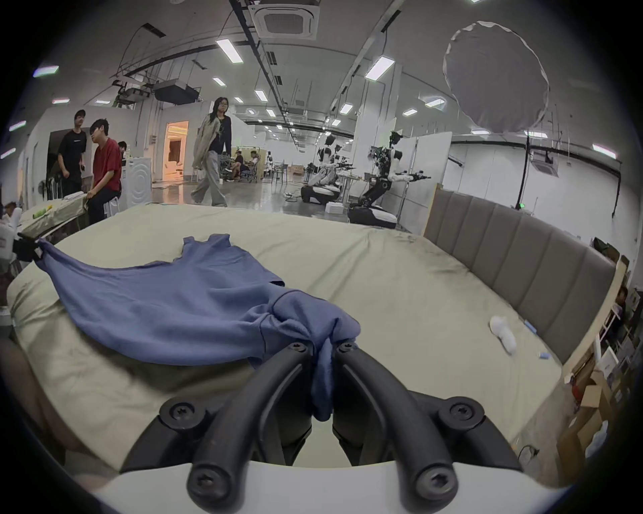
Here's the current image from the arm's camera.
Q: Which has more distance from the camera: the spot at pixel (362, 113) or the spot at pixel (451, 368)?
[a] the spot at pixel (451, 368)
[b] the spot at pixel (362, 113)
A: b
Q: What distance separates the spot at pixel (382, 142) from the camera?
[a] 7.6 metres
[b] 3.8 metres
A: b
Q: how far away is the spot at pixel (183, 192) from the camera in this shot
[a] 5.9 metres
[b] 3.8 metres
[c] 2.5 metres
[d] 9.0 metres
A: b
